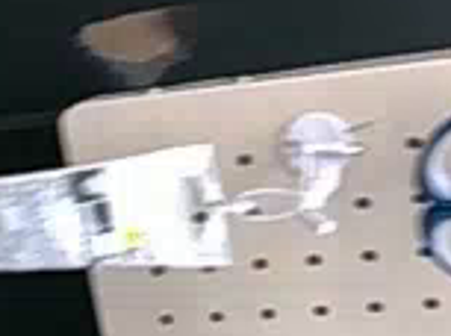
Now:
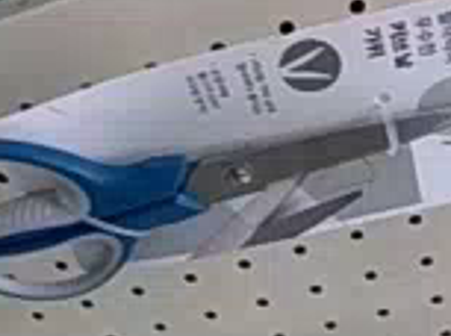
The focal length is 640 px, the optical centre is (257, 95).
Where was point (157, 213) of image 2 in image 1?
out of view
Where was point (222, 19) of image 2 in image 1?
out of view
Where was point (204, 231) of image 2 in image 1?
out of view
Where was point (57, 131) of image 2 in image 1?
out of view
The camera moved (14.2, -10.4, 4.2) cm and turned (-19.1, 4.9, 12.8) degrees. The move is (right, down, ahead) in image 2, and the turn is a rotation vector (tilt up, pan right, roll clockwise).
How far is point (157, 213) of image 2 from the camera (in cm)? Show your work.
Match in image 1: out of view, so can't triangulate
Estimated depth ≈ 19.5 cm
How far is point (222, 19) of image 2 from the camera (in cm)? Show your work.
Match in image 1: out of view, so can't triangulate
Estimated depth ≈ 25.5 cm
